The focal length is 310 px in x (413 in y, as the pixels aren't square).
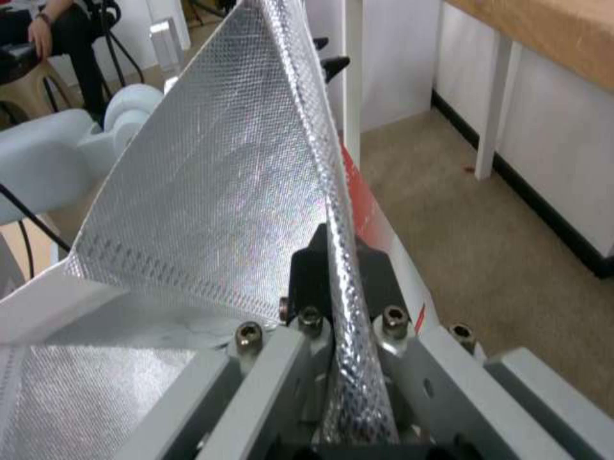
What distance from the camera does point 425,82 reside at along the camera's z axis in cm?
143.9

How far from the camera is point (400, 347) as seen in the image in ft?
0.29

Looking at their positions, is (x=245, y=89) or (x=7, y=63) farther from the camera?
(x=7, y=63)

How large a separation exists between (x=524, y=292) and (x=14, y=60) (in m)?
2.13

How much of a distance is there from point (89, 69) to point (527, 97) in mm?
2045

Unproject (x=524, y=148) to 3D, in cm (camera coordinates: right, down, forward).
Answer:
(74.1, -21.0, 106.5)

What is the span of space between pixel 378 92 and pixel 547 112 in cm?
65.9

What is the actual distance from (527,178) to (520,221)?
125mm

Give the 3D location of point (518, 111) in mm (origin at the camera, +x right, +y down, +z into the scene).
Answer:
(713, -303, 1053)

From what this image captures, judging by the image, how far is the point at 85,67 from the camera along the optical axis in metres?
1.65

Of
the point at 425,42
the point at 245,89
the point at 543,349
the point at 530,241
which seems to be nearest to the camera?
the point at 245,89

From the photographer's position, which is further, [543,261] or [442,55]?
[442,55]

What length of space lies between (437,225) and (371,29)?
2.133 feet

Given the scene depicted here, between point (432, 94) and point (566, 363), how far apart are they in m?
1.06

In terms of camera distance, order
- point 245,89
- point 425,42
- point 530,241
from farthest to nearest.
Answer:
point 425,42
point 530,241
point 245,89

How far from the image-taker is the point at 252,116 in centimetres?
16.5

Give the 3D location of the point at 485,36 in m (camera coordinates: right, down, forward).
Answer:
(0.648, -0.536, 1.138)

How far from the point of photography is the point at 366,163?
1363 mm

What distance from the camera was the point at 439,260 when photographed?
3.336ft

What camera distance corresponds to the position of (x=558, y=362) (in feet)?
2.54

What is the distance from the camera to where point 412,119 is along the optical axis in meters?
1.49

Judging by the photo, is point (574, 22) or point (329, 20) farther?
point (329, 20)

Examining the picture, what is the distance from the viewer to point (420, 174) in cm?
126.8
